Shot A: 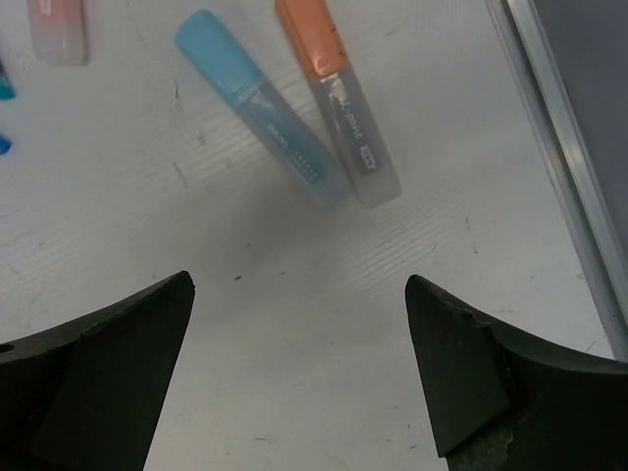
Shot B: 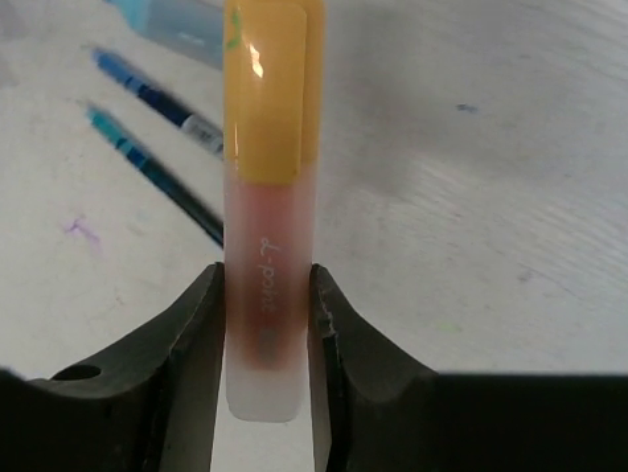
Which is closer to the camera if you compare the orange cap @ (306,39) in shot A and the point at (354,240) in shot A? the orange cap @ (306,39) in shot A
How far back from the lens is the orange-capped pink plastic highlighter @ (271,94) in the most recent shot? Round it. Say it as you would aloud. twelve centimetres
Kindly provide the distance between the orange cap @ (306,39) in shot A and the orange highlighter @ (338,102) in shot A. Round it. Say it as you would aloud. three centimetres
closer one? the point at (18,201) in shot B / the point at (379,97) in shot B the point at (379,97) in shot B
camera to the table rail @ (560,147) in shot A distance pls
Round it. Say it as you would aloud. twenty-two centimetres
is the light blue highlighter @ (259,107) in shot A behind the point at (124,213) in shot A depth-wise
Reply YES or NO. NO
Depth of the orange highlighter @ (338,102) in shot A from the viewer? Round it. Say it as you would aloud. twenty centimetres
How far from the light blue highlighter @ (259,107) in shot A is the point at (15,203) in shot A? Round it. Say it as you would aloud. sixteen centimetres
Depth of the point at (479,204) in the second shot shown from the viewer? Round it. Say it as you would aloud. twenty-two centimetres
